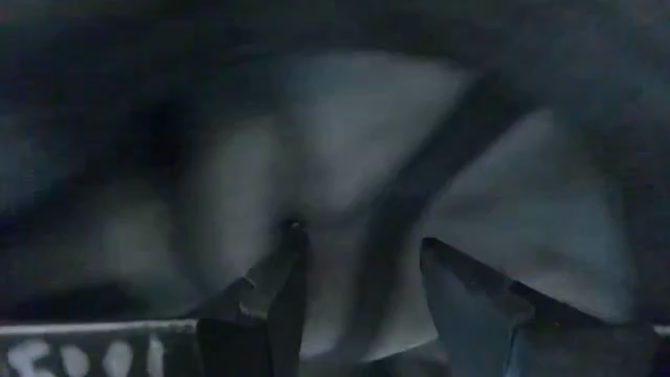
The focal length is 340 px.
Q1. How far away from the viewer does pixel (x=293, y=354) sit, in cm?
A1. about 8.4 centimeters

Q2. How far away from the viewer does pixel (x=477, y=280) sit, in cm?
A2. about 7.5 centimeters

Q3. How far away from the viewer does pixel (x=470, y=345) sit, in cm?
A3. about 7.5 centimeters

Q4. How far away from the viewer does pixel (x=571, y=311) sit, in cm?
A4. about 6.3 centimeters

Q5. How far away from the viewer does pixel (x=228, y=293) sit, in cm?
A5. about 6.6 centimeters

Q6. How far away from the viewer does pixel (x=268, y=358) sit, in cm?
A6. about 6.2 centimeters

